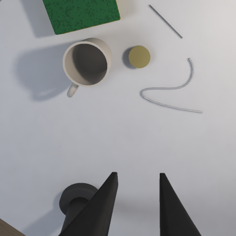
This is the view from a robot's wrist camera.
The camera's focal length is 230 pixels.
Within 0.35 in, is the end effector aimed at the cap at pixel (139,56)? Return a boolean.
false
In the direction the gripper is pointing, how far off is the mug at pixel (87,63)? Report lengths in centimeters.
Approximately 29.9 cm.
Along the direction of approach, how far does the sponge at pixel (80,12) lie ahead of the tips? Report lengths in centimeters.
Approx. 27.1 cm.
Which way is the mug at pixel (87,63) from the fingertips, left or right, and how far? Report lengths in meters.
From here, 0.114 m to the left.
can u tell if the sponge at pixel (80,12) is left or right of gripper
Left, that's it.
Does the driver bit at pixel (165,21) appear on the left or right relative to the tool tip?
Going by the photo, right.
